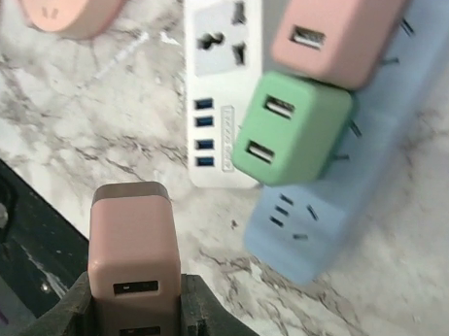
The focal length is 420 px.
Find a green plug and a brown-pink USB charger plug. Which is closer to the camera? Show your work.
Green plug: at (298, 112), depth ≈ 15.0 cm
Brown-pink USB charger plug: at (133, 238), depth ≈ 11.8 cm
Comparison: 11.8 < 15.0
Closer to the camera: brown-pink USB charger plug
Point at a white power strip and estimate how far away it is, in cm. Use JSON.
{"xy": [233, 21], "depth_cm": 21.0}
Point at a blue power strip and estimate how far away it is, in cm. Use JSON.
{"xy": [304, 214], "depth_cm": 20.2}
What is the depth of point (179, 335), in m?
0.128
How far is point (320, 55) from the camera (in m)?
0.142
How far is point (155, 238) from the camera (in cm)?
11.7
